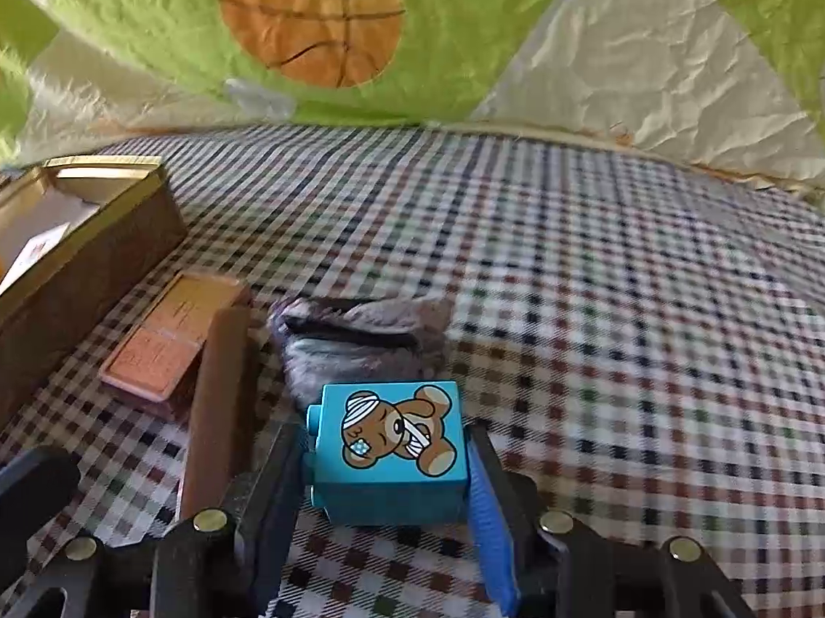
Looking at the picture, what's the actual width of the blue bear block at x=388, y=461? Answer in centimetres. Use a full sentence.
Width-wise, the blue bear block at x=388, y=461 comes in at 3.9 centimetres.
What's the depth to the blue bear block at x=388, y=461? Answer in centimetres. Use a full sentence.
Along the camera's viewing axis, the blue bear block at x=388, y=461 is 10.7 centimetres out.
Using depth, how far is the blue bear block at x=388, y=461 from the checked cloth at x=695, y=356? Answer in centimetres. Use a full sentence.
The blue bear block at x=388, y=461 and the checked cloth at x=695, y=356 sit about 17.0 centimetres from each other.
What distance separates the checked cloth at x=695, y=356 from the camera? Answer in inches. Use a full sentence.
The checked cloth at x=695, y=356 has a depth from the camera of 7.1 inches.
